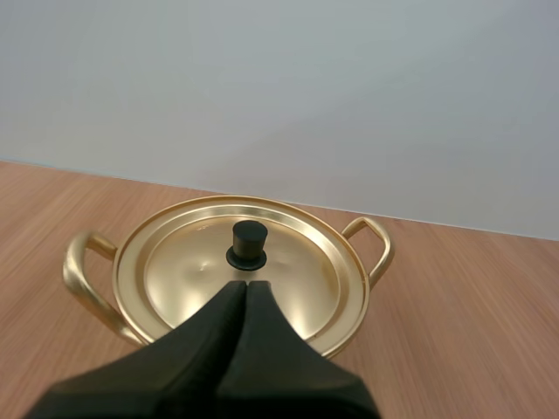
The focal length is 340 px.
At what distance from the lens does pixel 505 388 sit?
265 mm

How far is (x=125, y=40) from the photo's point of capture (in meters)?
0.340

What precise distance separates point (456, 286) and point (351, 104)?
228 mm

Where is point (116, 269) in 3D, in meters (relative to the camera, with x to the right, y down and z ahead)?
(-0.103, 0.037, 0.206)

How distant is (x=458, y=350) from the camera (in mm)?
288

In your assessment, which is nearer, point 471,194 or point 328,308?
point 328,308

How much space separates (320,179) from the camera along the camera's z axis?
43.1 cm

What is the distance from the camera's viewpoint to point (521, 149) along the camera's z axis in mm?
408

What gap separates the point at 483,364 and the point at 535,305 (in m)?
0.129

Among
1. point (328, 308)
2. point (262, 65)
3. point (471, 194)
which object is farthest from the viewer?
point (471, 194)

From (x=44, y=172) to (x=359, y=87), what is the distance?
1.255 feet

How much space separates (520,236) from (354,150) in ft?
0.939

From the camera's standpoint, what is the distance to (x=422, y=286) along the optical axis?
1.151ft

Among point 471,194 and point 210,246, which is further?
point 471,194

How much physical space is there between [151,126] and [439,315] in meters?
0.367

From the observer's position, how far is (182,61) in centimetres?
35.1

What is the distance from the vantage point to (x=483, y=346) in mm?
296

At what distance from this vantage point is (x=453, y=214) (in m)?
0.462

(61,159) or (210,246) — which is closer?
(210,246)

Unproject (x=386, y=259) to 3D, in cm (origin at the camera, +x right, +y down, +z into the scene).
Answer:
(7.4, 3.8, 25.0)

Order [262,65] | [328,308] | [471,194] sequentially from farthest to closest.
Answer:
[471,194], [262,65], [328,308]

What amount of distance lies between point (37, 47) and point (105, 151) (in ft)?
0.396

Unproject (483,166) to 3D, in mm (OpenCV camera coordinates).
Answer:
(247, -53, 421)
